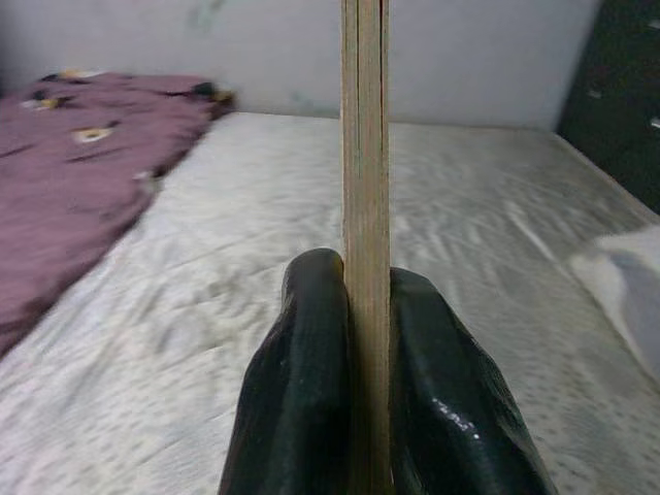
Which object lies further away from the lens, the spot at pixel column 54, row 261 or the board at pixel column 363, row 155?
The spot at pixel column 54, row 261.
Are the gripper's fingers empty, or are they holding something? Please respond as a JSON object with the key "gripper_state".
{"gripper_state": "holding something"}
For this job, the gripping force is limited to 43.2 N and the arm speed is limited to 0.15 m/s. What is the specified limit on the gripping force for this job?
The gripping force is limited to 43.2 N.
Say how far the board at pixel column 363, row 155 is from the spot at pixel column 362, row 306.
Around 2.9 cm.
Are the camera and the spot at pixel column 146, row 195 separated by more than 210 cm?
No.
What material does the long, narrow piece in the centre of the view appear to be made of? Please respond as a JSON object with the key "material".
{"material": "wood"}
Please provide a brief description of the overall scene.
Two black gripper fingers are positioned on either side of a narrow, light brown wooden piece that extends up through the centre of the view. Behind them is a pale, patterned surface with a purple fabric on the left and a white item at the right edge. A light-coloured wall and a dark, cabinet-like object are visible in the background.
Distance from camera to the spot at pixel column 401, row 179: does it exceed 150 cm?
No.
